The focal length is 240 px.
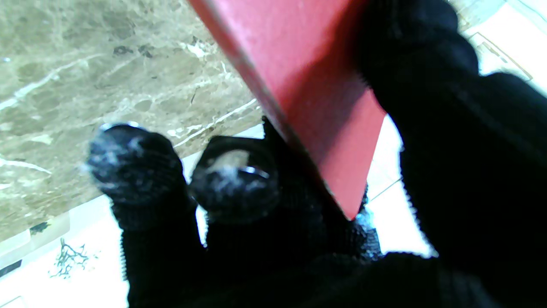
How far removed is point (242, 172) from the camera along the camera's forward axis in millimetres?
60

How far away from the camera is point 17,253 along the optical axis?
0.898ft

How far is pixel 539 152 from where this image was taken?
36mm

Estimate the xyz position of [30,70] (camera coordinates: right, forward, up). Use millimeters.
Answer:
(-172, 164, 59)

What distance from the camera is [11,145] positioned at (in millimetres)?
207

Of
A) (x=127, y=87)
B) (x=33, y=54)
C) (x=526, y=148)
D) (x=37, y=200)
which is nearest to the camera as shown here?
(x=526, y=148)

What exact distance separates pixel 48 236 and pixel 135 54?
10.22 inches

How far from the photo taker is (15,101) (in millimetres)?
176

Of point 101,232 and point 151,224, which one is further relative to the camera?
point 101,232

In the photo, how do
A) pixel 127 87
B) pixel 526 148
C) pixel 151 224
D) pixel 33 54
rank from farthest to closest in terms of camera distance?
pixel 127 87, pixel 33 54, pixel 151 224, pixel 526 148

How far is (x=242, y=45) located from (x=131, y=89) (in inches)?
8.76

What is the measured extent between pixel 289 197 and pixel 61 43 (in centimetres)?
19.5

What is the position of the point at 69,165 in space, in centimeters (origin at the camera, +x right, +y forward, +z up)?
(-23.2, 26.5, -1.3)

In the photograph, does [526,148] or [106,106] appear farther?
[106,106]

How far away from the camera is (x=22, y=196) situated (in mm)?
270

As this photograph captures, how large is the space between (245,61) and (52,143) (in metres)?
0.278

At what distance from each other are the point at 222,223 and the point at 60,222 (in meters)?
0.342

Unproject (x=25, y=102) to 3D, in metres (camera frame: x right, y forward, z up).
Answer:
(-0.194, 0.182, 0.040)

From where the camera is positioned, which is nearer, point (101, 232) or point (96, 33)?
point (96, 33)

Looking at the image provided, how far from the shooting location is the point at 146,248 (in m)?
0.081

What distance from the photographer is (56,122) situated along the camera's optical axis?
0.212 metres

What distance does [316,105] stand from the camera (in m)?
0.067

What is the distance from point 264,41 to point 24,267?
1.294 ft
